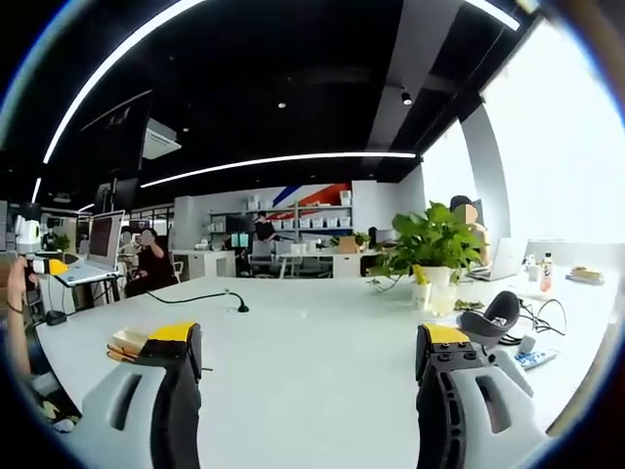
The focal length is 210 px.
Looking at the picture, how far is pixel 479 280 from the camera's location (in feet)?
2.433

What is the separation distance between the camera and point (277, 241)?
15.253ft

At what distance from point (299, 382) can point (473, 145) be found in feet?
9.707

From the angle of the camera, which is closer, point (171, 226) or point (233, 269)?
point (233, 269)

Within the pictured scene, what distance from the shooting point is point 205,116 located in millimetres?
2481

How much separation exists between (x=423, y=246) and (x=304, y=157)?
3505 mm

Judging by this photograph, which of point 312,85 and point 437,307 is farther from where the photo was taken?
point 312,85

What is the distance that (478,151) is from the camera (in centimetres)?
176.4

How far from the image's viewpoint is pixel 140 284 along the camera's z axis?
1629mm

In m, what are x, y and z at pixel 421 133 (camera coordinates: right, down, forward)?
(1.955, -1.755, 2.924)

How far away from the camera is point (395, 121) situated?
2.644 meters

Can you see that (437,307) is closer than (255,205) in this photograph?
Yes

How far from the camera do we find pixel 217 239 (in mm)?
4954

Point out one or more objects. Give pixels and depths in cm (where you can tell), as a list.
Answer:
- potted plant [433,252]: 60.4 cm
- case [129,341]

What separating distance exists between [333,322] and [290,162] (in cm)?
454.7

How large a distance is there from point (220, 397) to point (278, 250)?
14.084 ft

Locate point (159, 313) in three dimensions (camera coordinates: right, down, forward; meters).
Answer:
(-0.496, 0.263, 0.513)

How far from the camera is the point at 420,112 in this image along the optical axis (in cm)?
239.3
